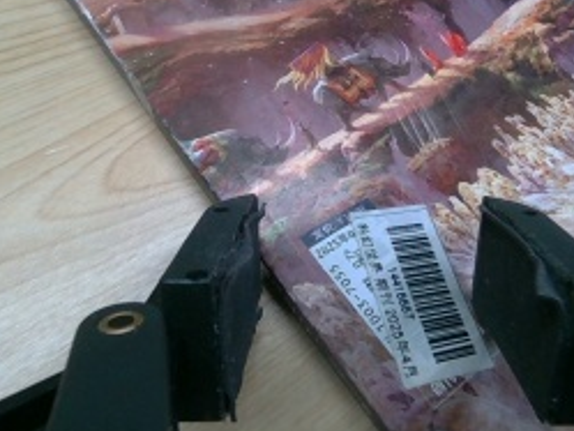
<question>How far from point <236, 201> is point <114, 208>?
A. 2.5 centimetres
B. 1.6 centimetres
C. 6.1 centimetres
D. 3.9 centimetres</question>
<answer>D</answer>
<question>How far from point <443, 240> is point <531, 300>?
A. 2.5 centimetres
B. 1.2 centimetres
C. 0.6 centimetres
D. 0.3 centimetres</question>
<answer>A</answer>
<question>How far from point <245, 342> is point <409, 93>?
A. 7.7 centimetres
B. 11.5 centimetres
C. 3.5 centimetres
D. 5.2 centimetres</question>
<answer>A</answer>
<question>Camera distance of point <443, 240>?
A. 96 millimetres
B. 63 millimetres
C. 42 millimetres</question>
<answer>A</answer>
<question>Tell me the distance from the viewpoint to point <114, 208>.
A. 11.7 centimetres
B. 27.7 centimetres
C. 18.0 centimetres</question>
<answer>A</answer>
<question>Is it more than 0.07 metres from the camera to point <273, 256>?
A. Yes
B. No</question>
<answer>A</answer>
